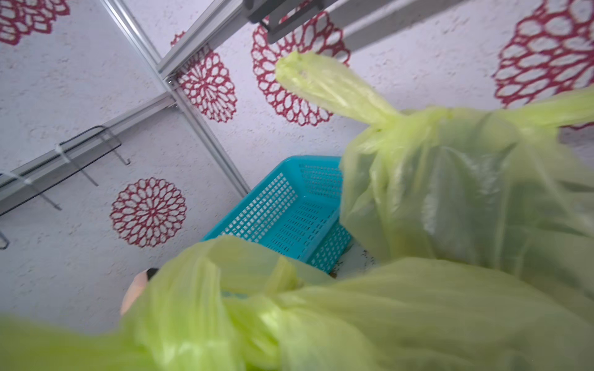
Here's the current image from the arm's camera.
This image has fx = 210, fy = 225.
**Which is nearer to us in this shot, the spot at pixel [227, 19] or the spot at pixel [183, 113]?
A: the spot at pixel [183, 113]
B: the spot at pixel [227, 19]**
B

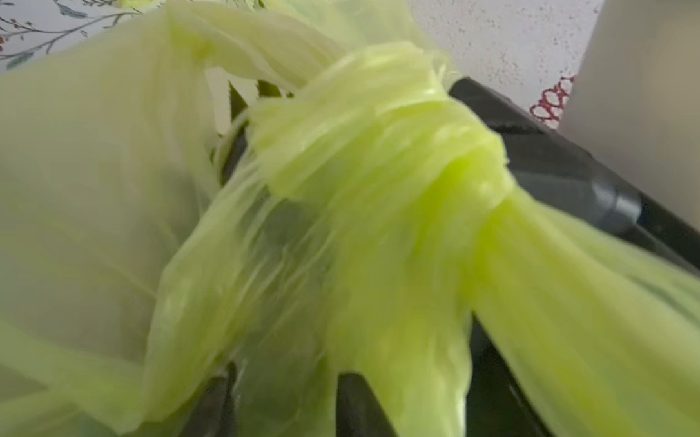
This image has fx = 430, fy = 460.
**Which is nearer to us in this shot, the spot at pixel [578, 189] or the spot at pixel [495, 62]?
A: the spot at pixel [578, 189]
B: the spot at pixel [495, 62]**
A

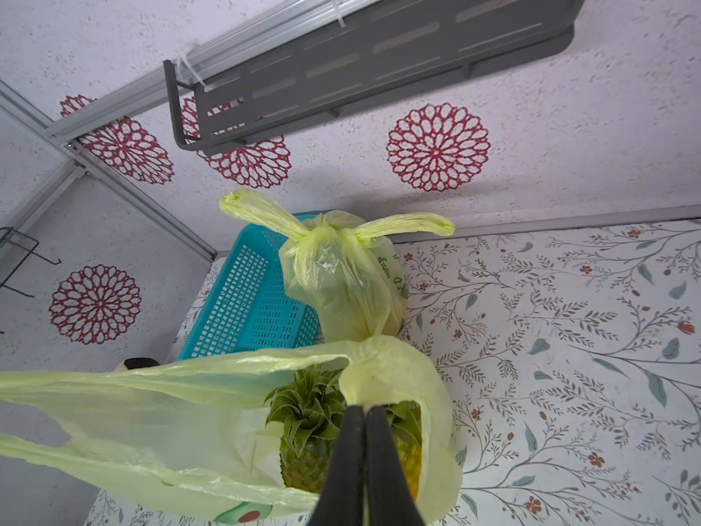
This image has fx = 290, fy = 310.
**Which is nearer to us in this shot, the spot at pixel [241, 53] or the spot at pixel [105, 298]?
A: the spot at pixel [105, 298]
B: the spot at pixel [241, 53]**
B

